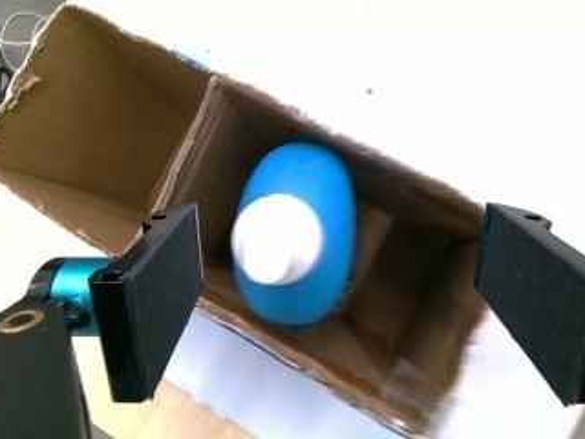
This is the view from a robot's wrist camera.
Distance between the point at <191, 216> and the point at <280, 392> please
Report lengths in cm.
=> 27.2 cm.
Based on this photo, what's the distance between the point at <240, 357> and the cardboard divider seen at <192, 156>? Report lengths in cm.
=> 20.8 cm.
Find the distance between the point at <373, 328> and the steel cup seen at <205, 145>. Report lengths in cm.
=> I can't find the steel cup in this picture.
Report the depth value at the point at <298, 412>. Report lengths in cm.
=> 32.4 cm.
